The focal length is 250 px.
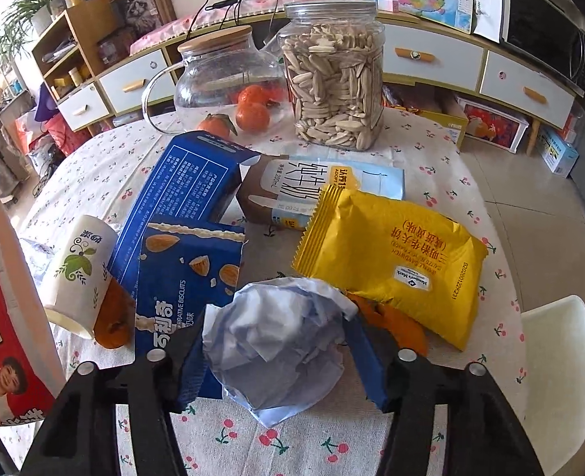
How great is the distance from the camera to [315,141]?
0.25 m

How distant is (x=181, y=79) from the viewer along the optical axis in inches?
8.74

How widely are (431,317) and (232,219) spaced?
163mm

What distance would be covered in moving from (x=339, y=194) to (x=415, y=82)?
729 mm

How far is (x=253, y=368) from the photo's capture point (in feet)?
0.28

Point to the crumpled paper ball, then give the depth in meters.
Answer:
[278,345], 0.079 meters

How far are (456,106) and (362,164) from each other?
820 millimetres

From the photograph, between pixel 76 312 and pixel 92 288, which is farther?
pixel 92 288

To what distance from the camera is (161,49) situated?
584 mm

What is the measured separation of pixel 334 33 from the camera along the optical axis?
15.4 cm

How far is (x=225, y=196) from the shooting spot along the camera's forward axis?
6.03 inches

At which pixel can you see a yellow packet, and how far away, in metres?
(393, 258), 0.135 metres

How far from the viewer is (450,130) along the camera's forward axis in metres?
0.63

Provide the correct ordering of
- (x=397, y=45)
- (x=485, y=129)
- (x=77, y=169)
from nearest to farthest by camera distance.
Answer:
(x=77, y=169) → (x=397, y=45) → (x=485, y=129)

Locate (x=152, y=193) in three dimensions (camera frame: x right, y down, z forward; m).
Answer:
(-0.089, -0.029, 0.142)

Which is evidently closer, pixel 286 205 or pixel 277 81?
pixel 286 205

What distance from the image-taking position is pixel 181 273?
0.12 metres

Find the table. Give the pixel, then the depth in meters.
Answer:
(282, 460), 0.103 meters

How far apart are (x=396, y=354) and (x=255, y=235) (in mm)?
141

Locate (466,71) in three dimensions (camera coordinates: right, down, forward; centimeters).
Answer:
(53.4, -50.6, 50.4)
